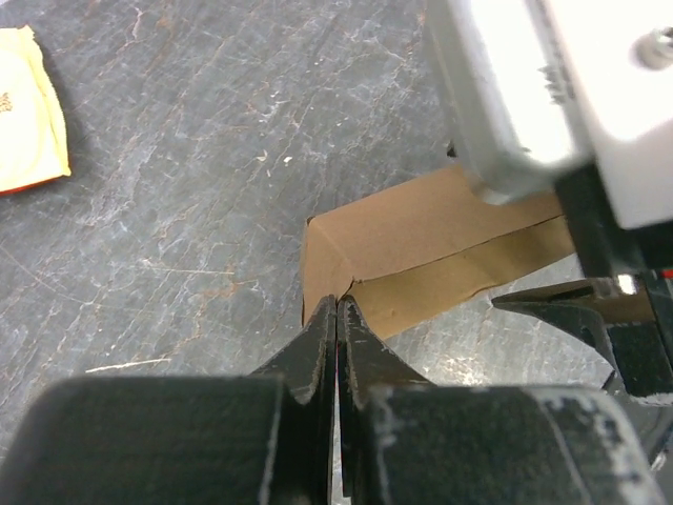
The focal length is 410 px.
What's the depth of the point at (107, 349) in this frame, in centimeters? 34.6 cm.
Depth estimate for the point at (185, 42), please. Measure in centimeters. 43.6 cm.
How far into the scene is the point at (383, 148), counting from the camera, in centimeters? 41.1 cm.
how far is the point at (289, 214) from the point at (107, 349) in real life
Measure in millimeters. 195 mm.
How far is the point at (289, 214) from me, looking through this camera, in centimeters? 38.7 cm.
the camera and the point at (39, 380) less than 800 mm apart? Yes.
